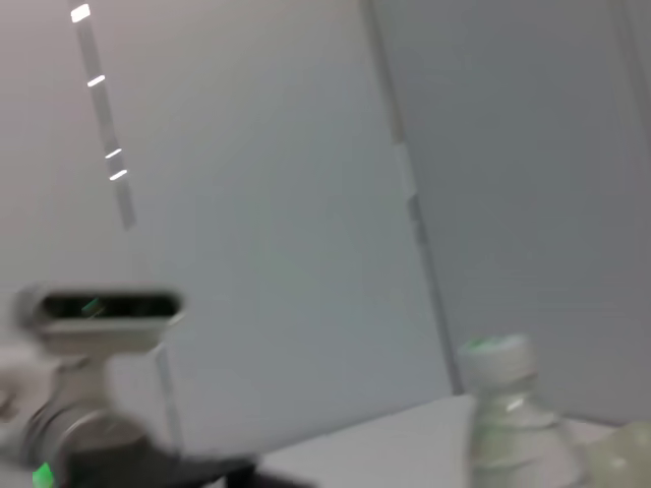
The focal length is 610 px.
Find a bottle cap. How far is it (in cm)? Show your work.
Pixel: (495, 361)
Opposite edges: (465, 367), (533, 355)
Size in the image = sqrt((533 - 465)^2 + (367 - 355)^2) = 69 px
Physical size: about 3.3 cm
Distance = focal length * physical size / size in the image = 610 * 3.3 / 69 = 29.2 cm
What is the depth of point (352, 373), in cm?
88.4
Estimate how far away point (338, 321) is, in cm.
88.3
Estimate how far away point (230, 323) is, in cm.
83.5
